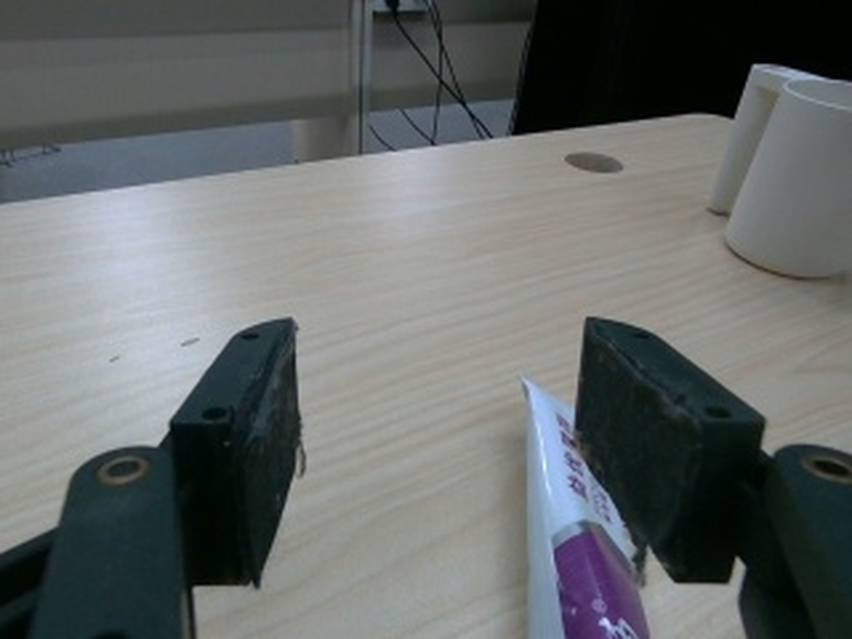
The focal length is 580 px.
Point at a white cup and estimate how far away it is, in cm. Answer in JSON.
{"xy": [832, 137], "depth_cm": 29.6}
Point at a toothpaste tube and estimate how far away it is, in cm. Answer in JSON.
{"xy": [584, 597], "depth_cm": 14.5}
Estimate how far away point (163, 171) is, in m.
2.128
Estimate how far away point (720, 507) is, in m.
0.073
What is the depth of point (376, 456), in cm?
21.8
